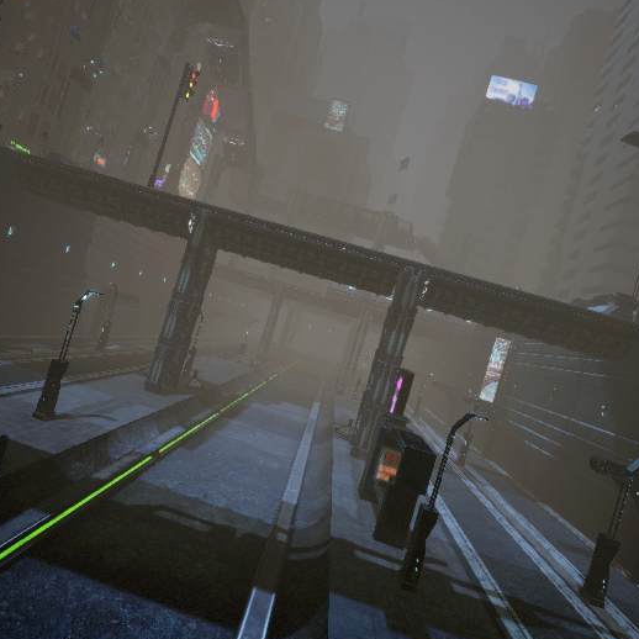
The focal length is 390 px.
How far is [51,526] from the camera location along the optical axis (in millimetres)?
11168

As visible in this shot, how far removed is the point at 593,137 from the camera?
2563 inches

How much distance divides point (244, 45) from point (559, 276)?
2196 inches

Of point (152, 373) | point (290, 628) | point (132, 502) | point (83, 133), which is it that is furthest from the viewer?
point (83, 133)

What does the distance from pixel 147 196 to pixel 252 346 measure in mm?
55612

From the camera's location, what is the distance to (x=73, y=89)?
108ft

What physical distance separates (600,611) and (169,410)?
2132cm

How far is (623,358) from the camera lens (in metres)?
23.6

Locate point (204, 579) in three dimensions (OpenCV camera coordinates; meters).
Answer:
(-3.35, 7.53, 11.29)

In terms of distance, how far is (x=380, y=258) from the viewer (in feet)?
80.5

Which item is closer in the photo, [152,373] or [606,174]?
[152,373]

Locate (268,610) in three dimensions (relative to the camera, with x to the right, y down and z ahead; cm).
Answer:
(-130, 734, 988)

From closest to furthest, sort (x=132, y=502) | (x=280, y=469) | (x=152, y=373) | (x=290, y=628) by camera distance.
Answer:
(x=290, y=628), (x=132, y=502), (x=280, y=469), (x=152, y=373)

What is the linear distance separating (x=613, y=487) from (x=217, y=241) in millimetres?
26247

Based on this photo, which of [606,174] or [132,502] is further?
[606,174]

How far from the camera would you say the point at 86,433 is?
15.9 meters

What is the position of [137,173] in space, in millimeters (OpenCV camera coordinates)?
(-20998, -16821, 44927)

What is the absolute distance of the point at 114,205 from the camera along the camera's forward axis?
24918 millimetres

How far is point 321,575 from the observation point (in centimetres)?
1196

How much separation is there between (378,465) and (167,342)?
1481 cm

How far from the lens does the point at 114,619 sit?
9.04 meters

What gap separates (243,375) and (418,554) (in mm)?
31811

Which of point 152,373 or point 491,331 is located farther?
point 491,331
